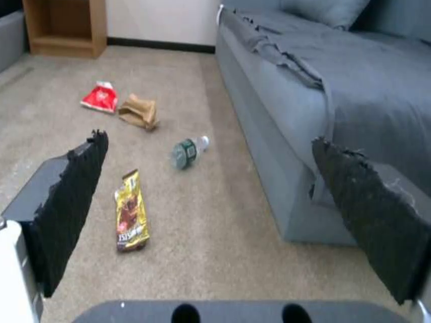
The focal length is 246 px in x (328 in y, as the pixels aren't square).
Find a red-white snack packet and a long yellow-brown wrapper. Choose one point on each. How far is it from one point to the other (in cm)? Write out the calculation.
Red-white snack packet: at (100, 97), depth ~ 105.3 cm
Long yellow-brown wrapper: at (131, 211), depth ~ 63.6 cm
Difference in the image plane ~ 36.1 cm
Depth difference = 105.3 - 63.6 = 41.7 cm
Total distance = sqrt(difference in the image plane**2 + depth difference**2) = sqrt(36.1**2 + 41.7**2) = 55.2 cm
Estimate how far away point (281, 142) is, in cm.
62.7
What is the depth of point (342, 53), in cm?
70.2
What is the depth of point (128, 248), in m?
0.56
